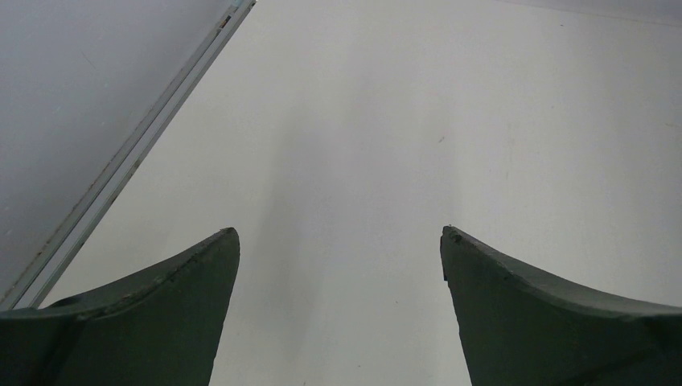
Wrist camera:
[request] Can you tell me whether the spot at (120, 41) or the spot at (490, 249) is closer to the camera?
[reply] spot at (490, 249)
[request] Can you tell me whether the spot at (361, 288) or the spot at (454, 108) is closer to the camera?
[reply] spot at (361, 288)
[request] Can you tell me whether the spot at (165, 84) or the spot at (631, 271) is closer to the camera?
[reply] spot at (631, 271)
